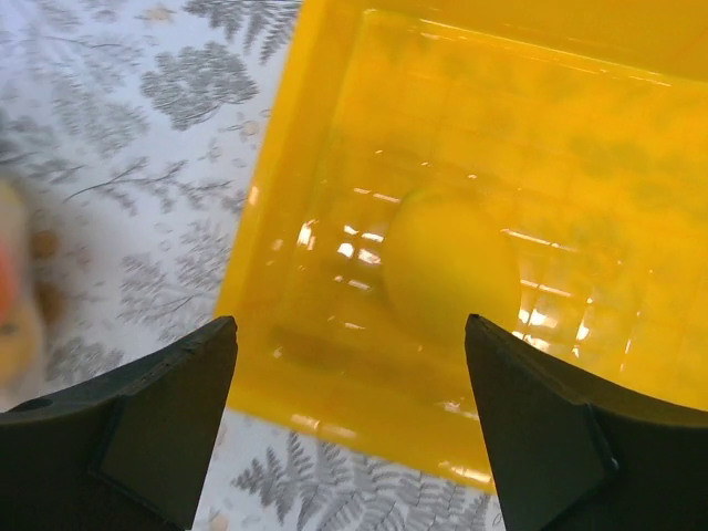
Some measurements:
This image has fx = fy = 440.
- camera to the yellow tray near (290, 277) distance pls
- That's 260 mm.
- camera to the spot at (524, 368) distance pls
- That's 99 mm.
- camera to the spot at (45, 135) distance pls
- That's 281 mm.
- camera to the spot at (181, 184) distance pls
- That's 272 mm.
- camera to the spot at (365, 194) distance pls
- That's 258 mm.
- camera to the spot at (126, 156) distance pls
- That's 276 mm.
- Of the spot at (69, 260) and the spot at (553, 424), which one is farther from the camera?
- Probably the spot at (69, 260).
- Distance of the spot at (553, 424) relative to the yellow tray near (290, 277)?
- Roughly 194 mm in a straight line.
